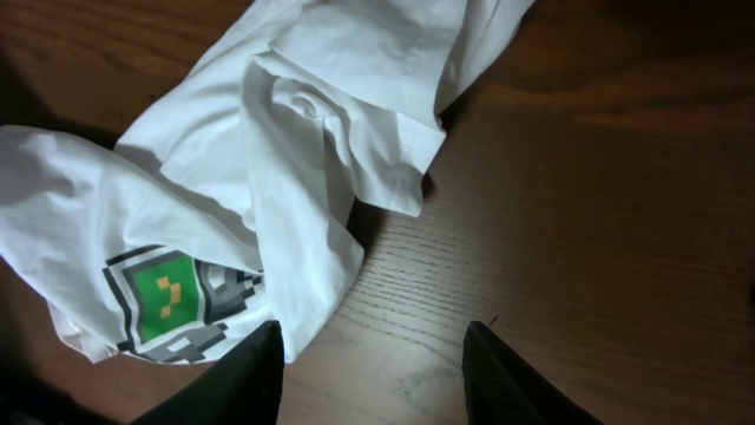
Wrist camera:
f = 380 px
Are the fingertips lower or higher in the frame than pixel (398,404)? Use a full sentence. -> The fingertips are higher in the frame.
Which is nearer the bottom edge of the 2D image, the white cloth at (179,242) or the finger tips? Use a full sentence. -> The finger tips are closer to the bottom edge than the white cloth at (179,242).
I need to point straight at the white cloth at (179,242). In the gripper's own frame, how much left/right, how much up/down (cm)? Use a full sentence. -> The in-plane displacement from the gripper axis to the white cloth at (179,242) amounts to 14.7 centimeters to the left and 7.0 centimeters down.
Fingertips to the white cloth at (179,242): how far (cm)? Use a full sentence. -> The distance separating the white cloth from the fingertips is 24.2 centimeters.
